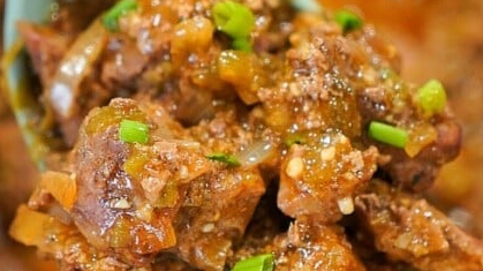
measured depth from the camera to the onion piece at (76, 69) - 0.241 metres
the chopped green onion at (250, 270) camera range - 0.217 metres
